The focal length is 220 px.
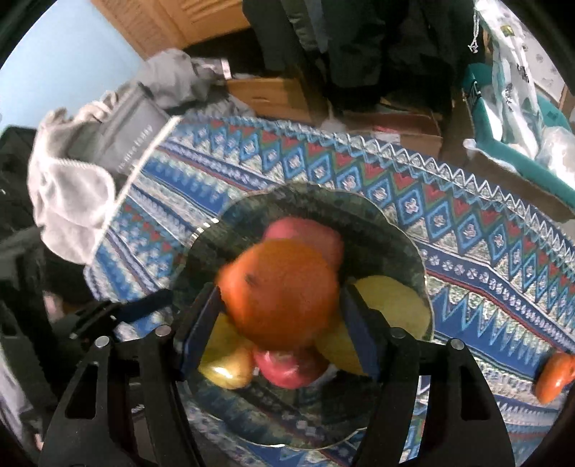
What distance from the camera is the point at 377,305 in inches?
4.83

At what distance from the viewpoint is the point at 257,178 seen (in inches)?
11.09

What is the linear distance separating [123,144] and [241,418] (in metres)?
0.546

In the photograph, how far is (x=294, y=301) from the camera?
0.082 m

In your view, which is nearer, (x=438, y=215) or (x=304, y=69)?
(x=438, y=215)

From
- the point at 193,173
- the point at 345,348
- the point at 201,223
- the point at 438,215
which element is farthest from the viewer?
the point at 193,173

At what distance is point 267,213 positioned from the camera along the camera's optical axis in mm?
258

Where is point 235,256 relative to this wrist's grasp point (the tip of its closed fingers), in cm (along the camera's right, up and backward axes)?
(-5.2, 0.8, -13.0)

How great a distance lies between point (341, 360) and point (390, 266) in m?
0.107

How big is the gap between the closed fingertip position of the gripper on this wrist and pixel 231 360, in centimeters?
8.6

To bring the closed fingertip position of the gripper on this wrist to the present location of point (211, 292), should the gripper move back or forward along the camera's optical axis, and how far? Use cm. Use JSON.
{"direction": "back", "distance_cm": 2.9}

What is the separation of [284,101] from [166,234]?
1.968ft

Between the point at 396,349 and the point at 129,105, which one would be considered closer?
the point at 396,349

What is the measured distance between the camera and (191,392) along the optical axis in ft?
0.533

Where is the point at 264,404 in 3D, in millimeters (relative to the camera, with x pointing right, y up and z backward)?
(-14, -181, -181)

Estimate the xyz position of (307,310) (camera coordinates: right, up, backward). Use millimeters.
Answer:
(12, -30, -83)

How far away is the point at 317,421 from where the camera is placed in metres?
0.156

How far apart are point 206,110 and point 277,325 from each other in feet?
2.590

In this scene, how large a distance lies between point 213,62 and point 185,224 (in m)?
0.729

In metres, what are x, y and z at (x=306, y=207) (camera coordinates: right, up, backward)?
(0.031, 0.028, -0.245)

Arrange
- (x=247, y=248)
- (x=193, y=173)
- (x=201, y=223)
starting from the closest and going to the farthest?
(x=247, y=248), (x=201, y=223), (x=193, y=173)

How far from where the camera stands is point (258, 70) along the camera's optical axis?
0.667 meters

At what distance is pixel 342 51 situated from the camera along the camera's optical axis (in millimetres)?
280

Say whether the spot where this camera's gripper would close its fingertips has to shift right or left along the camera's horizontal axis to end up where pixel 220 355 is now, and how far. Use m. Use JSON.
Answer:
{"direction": "left", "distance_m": 0.050}

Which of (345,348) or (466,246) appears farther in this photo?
(466,246)

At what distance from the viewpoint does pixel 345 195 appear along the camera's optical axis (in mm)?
184

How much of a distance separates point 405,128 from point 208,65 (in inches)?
26.19
